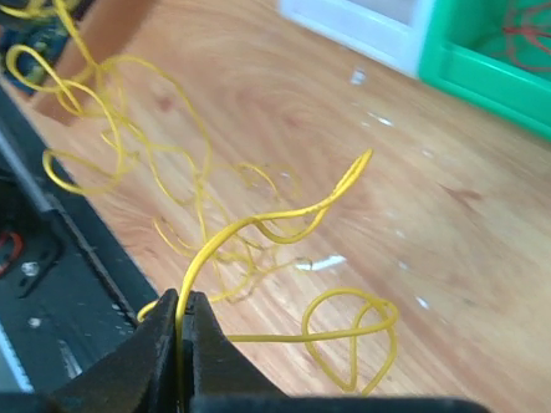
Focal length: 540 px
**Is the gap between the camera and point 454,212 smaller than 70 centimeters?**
yep

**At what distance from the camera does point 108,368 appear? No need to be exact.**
9 centimeters from the camera.

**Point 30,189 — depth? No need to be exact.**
Its depth is about 53 centimeters.

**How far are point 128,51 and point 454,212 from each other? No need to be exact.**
Around 34 centimeters.

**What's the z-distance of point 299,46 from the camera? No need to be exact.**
43 centimeters.

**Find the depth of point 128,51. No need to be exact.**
The depth is 51 centimeters.

